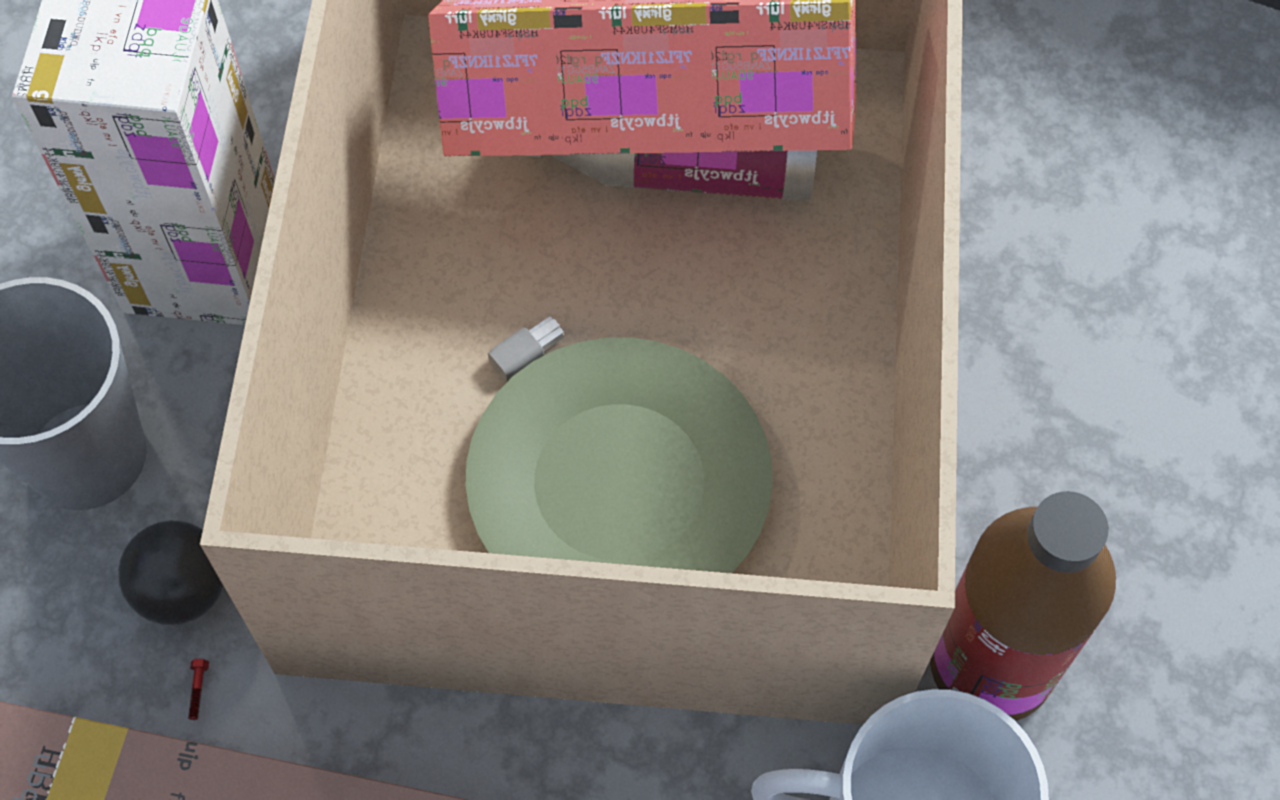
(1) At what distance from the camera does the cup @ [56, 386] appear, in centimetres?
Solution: 92.4 cm
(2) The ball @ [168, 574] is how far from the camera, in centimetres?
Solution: 85.5 cm
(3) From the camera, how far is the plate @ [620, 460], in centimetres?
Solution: 92.7 cm
